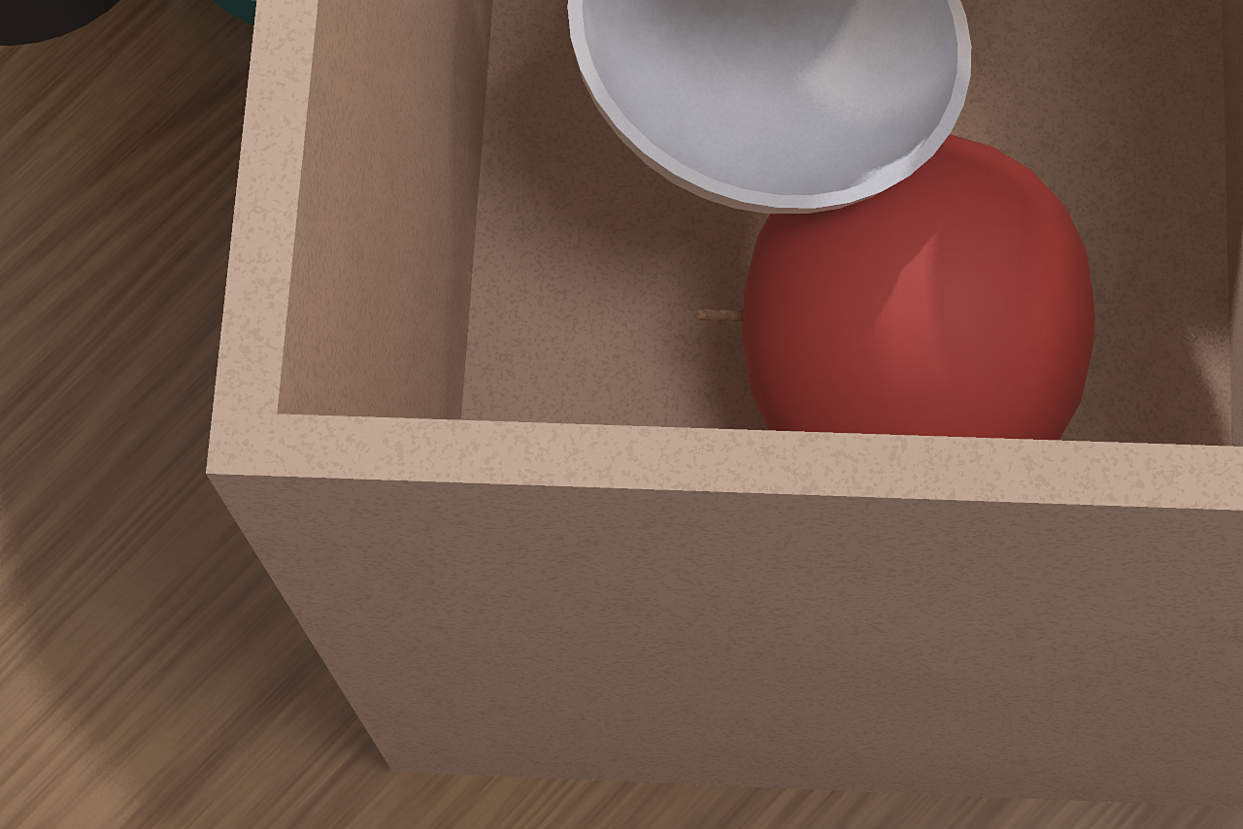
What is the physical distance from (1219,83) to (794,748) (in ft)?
0.677

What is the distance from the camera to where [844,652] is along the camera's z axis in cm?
49.3

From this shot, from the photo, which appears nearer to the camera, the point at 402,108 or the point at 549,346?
the point at 402,108

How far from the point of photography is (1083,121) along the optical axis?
0.660 metres

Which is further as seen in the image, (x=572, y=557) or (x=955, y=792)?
(x=955, y=792)

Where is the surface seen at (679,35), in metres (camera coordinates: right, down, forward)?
(0.013, -0.082, 0.587)

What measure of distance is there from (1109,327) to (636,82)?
138 millimetres

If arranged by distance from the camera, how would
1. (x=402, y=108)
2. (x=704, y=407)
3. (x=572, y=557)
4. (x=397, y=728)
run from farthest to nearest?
(x=704, y=407) → (x=397, y=728) → (x=402, y=108) → (x=572, y=557)

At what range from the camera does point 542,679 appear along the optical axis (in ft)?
1.725

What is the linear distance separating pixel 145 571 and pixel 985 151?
0.715ft

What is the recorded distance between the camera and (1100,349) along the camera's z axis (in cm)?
64.0

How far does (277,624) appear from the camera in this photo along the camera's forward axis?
2.070 feet

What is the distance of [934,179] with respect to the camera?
0.571 m

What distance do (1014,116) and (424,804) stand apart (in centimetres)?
21.8

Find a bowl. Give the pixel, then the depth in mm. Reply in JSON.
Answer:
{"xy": [777, 92], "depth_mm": 586}

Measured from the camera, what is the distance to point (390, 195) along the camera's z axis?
52.0 cm

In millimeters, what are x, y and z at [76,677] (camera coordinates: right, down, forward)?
(-126, 61, 629)

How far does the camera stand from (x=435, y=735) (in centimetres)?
57.9
